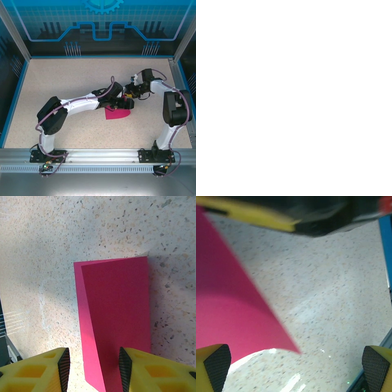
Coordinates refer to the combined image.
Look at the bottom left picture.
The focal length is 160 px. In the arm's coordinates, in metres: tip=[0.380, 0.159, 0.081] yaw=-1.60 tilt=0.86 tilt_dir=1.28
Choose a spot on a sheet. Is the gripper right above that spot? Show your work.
Sheet: at (119, 319)
Where the gripper would land: (111, 345)
Error right in the picture ≈ -0.001 m
Error up in the picture ≈ 0.016 m
Picture right, in the arm's axes = (cos(yaw), sin(yaw)) = (cos(-1.60), sin(-1.60)) = (-0.029, -1.000)
Picture up, in the arm's axes = (-sin(yaw), cos(yaw)) = (1.000, -0.029)
Move = error right · picture right + error up · picture up = -0.001 · (-0.029, -1.000) + 0.016 · (1.000, -0.029) = (0.016, 0.001) m
Goal = tip + move = (0.380, 0.159) + (0.016, 0.001) = (0.396, 0.160) m
Distance to move = √(0.016² + 0.001²) = 0.016 m
Lined up (within 0.02 m)? 0.016 < 0.02, so yes
